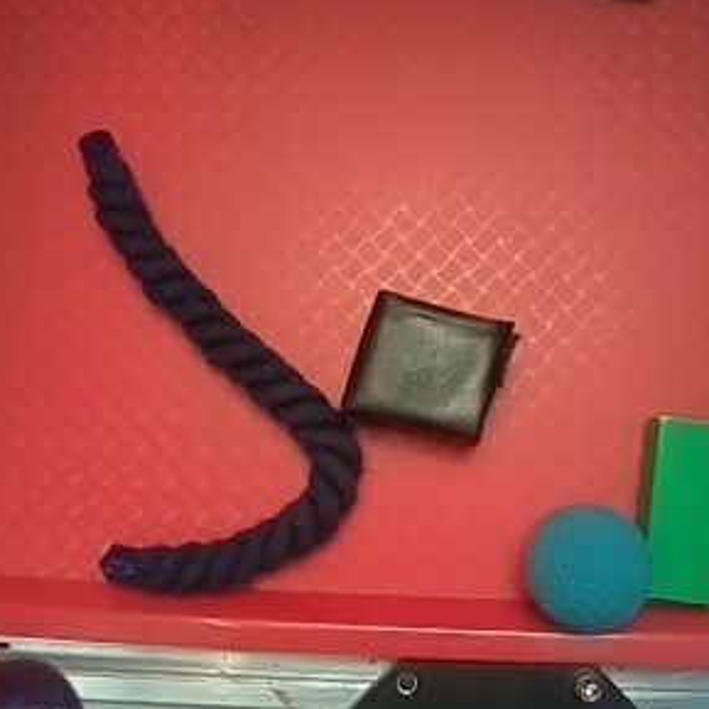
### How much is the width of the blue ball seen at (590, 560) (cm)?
approx. 3.9 centimetres

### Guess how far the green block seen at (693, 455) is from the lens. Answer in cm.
approx. 26.7 centimetres

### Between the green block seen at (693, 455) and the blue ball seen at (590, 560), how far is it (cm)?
approx. 5.4 centimetres

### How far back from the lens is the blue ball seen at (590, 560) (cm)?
approx. 24.9 centimetres

